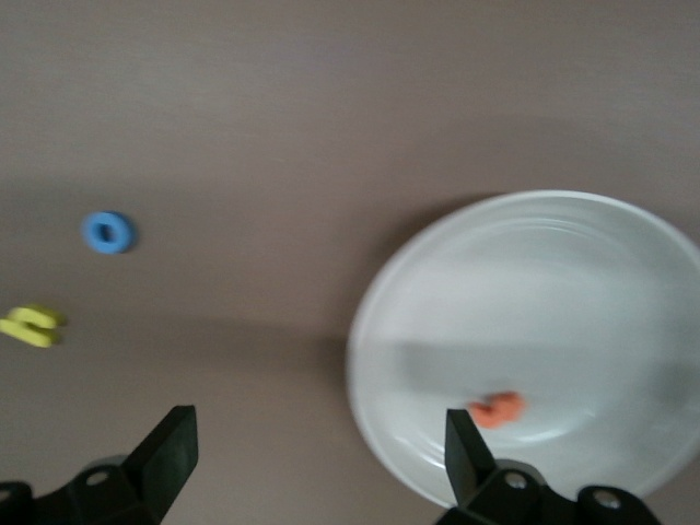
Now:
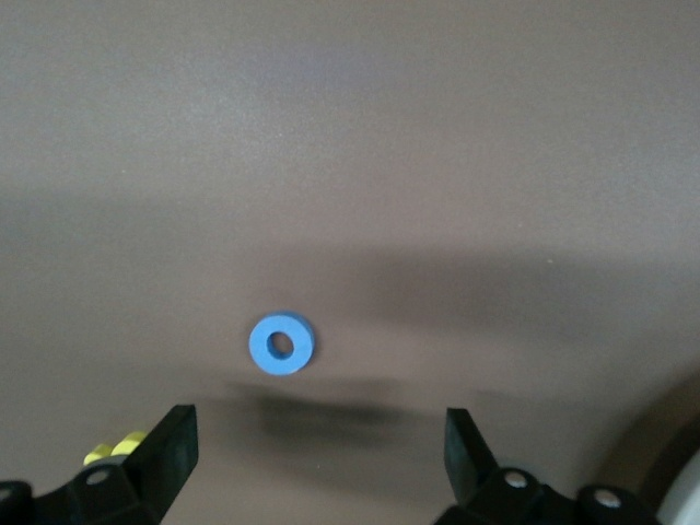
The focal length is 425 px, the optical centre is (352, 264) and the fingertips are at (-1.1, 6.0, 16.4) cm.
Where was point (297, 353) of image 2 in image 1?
[120, 239]
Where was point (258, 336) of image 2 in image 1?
[87, 226]
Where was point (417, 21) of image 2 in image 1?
out of view
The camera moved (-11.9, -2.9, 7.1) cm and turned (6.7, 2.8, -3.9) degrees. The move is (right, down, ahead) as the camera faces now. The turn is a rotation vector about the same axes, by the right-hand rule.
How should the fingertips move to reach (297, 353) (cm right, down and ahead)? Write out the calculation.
Same point in image 1: (120, 239)
Lens distortion: small
With the camera's turn undone = (120, 239) rotated by (-6.7, -2.8, 3.9) degrees = (93, 272)
Shift in x = 93 - 297 = -204 px
Pixels from centre = 93 - 352 = -259 px
Depth = (focal length × move right - pixels from centre × move ahead) / shift = (425 × (-11.9) - (-259) × 7.1) / (-204) = (-5057.5 - (-1838.9)) / (-204) = -3218.6 / (-204) = 15.8 cm
Right of the camera = (x - centre x) × depth / focal length = (297 - 352) × 15.8 / 425 = -2.0 cm
Down from the camera = (y - centre y) × depth / focal length = (353 - 264) × 15.8 / 425 = 3.3 cm
From the fingertips = (right, down, depth) - fingertips = (-2.0, 3.3, 15.8) - (-1.1, 6.0, 16.4) = (-0.9, -2.7, -0.6) cm
Between the fingers? no
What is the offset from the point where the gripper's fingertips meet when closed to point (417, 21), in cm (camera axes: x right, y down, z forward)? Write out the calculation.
Same point in image 1: out of view, so can't triangulate
Depth ≈ 15.4 cm
Right of the camera = (x - centre x) × depth / focal length = (417 - 352) × 15.4 / 425 = 2.4 cm
Down from the camera = (y - centre y) × depth / focal length = (21 - 264) × 15.4 / 425 = -8.8 cm
From the fingertips = (right, down, depth) - fingertips = (2.4, -8.8, 15.4) - (-1.1, 6.0, 16.4) = (3.5, -14.8, -1.0) cm
Between the fingers? no
